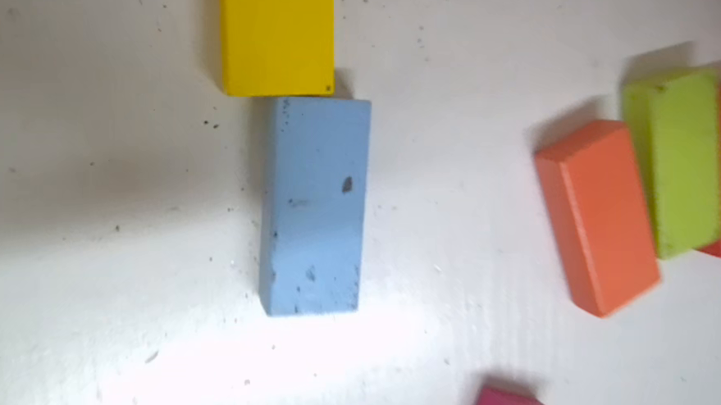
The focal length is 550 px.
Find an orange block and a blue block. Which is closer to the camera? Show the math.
Orange block: pixel (590, 176), depth ~ 17.8 cm
Blue block: pixel (316, 162), depth ~ 15.1 cm
Depths: 15.1 < 17.8
Answer: blue block
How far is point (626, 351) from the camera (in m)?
0.217
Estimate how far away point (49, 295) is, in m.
0.151
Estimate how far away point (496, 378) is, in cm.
20.0
